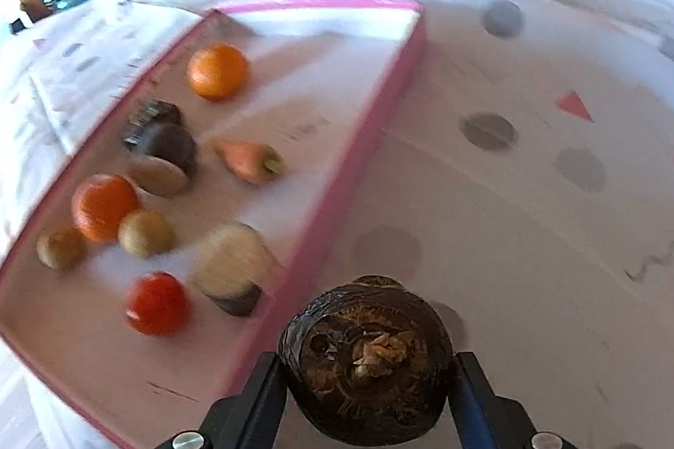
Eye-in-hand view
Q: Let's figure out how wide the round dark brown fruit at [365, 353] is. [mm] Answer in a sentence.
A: To grasp the round dark brown fruit at [365, 353], the gripper must open about 45 mm.
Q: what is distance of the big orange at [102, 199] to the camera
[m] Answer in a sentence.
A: The camera is separated from the big orange at [102, 199] by 0.191 m.
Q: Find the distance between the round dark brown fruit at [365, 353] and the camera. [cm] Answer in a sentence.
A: Measured from the camera, the round dark brown fruit at [365, 353] is 10.5 cm away.
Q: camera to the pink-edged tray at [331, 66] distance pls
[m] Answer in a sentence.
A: The range from the camera to the pink-edged tray at [331, 66] is 0.266 m.
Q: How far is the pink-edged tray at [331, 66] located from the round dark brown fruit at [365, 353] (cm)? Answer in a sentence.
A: The 3D distance between the pink-edged tray at [331, 66] and the round dark brown fruit at [365, 353] comes to 22.1 cm.
